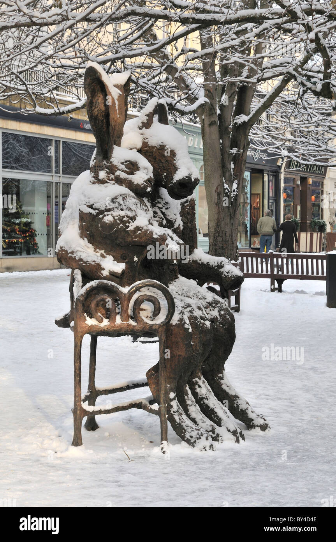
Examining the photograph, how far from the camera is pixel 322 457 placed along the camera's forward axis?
13.5ft

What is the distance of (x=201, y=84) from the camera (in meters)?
11.0

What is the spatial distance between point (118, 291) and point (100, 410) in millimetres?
801

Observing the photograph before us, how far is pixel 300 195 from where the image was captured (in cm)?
3675

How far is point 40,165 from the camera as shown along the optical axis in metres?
20.1

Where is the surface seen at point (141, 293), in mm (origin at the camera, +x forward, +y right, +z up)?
(3949, -162, -138)

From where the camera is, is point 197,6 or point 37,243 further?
point 37,243

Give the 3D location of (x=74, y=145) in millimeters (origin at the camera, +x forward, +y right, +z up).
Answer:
(21375, -3071, 4097)

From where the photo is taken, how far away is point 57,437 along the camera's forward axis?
437 cm

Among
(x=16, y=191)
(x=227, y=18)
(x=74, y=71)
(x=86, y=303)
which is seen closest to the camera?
(x=86, y=303)

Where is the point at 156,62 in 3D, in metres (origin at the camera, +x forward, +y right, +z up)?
(14.09, -0.24, 4.50)

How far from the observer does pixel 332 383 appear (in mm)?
6188

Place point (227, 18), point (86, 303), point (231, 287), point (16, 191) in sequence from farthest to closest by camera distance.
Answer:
point (16, 191) → point (227, 18) → point (231, 287) → point (86, 303)

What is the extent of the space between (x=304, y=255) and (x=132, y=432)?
30.9 feet

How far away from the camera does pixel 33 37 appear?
9086 mm

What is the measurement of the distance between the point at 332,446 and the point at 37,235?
16895mm

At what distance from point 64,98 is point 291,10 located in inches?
560

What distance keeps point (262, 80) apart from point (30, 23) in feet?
13.9

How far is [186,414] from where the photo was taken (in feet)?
13.9

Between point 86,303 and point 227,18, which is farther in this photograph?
point 227,18

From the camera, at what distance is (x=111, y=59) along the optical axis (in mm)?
8445

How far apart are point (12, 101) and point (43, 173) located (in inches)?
254
